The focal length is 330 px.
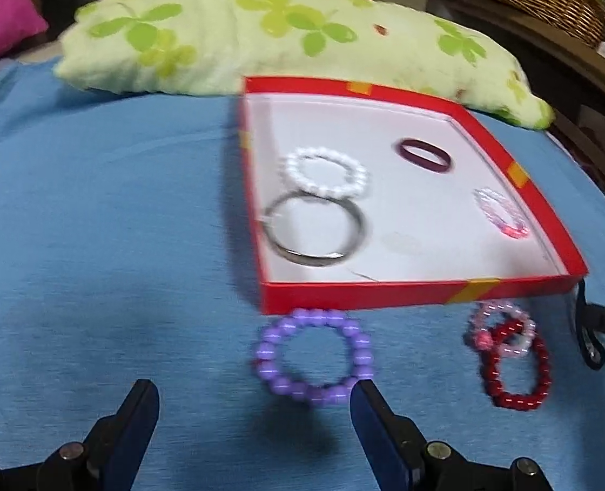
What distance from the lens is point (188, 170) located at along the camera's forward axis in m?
0.25

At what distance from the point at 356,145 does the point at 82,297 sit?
0.25 m

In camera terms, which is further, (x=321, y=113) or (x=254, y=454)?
(x=321, y=113)

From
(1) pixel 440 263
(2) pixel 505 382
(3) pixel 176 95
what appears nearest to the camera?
(2) pixel 505 382

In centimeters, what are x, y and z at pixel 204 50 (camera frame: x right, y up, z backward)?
(-10.0, 23.0, -32.2)

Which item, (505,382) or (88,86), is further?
(88,86)

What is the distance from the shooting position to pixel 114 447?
0.06m

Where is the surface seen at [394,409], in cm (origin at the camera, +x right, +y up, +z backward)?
(4.9, -7.9, -14.7)

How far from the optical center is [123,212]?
20.9cm

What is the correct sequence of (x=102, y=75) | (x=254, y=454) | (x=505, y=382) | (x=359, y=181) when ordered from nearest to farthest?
(x=254, y=454), (x=505, y=382), (x=359, y=181), (x=102, y=75)

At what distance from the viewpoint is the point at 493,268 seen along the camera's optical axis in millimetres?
216

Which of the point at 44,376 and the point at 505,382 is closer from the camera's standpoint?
the point at 44,376

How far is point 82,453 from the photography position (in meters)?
0.06

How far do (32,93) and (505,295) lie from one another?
588 millimetres

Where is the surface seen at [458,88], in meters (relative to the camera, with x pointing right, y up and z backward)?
(0.232, 0.235, -0.407)

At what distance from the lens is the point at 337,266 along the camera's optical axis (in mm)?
195

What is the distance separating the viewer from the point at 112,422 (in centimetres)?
7.1

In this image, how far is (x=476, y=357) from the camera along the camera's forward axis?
0.17 meters

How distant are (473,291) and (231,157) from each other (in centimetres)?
20.6

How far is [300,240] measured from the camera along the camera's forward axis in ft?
0.67

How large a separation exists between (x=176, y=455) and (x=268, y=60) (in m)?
0.39

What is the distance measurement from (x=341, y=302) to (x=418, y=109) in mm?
306

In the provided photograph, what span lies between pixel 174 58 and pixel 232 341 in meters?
0.32
